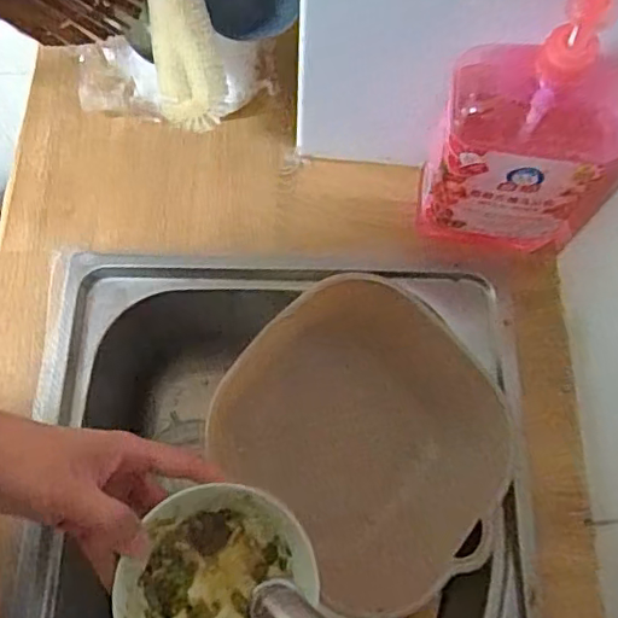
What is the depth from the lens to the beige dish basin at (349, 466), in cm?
59.9
